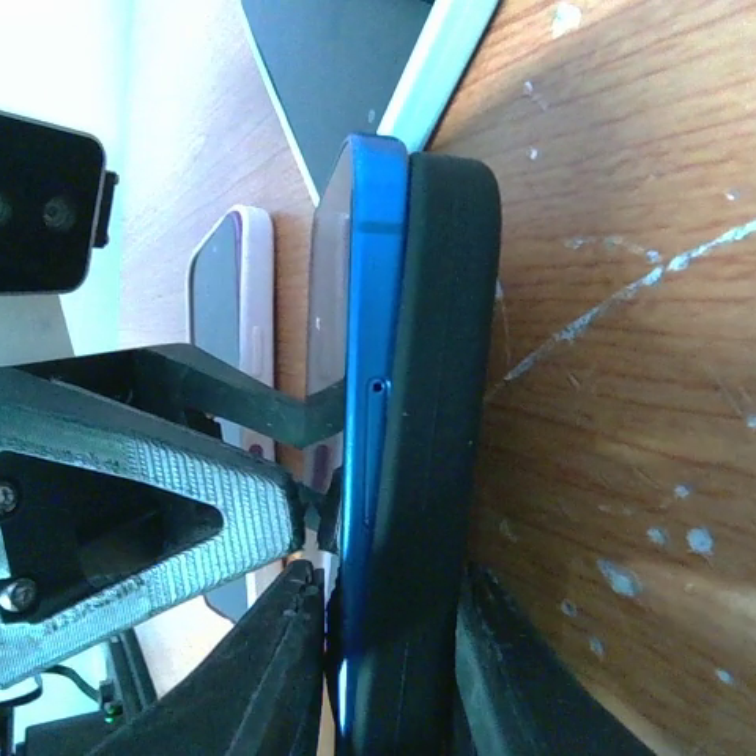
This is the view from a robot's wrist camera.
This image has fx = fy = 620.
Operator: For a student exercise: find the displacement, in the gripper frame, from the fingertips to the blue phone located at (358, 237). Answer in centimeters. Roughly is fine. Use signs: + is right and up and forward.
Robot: (+0, +5, +0)
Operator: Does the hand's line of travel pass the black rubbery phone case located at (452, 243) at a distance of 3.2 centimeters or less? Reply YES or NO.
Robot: NO
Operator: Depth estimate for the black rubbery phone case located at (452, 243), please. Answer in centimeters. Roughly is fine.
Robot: 8
